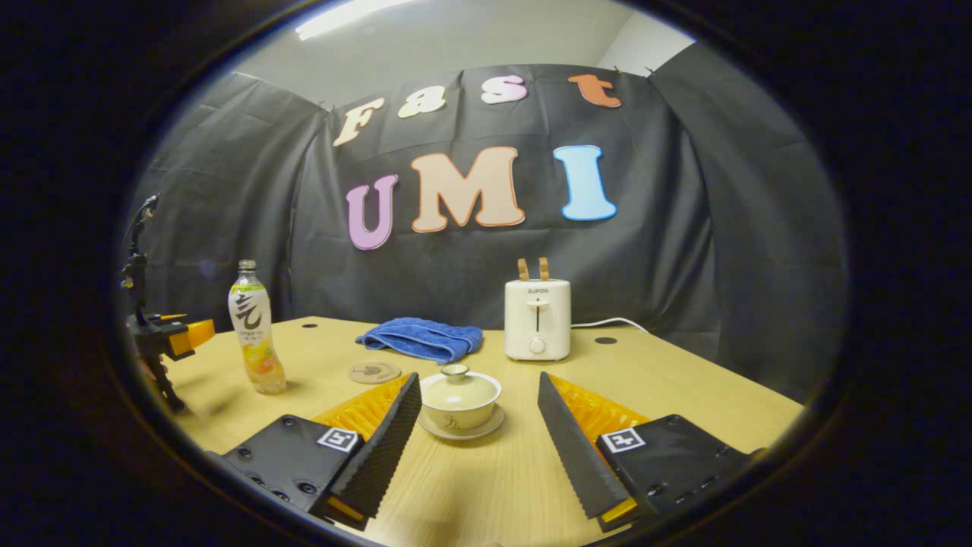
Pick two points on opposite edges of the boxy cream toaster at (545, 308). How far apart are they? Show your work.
Actual span ≈ 12.3 cm
Opposite edges: (504, 308), (570, 308)
Span in the image = 570 - 504 = 66 px
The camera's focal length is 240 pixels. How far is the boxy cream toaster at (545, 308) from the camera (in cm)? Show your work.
Depth = focal length * actual span / span in the image = 240 * 12.3 / 66 = 44.7 cm
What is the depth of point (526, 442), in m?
0.186
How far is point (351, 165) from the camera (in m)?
0.840
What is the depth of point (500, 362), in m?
0.443
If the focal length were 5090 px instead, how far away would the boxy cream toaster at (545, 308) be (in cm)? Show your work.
Depth = focal length * actual span / span in the image = 5090 * 12.3 / 66 = 948.6 cm
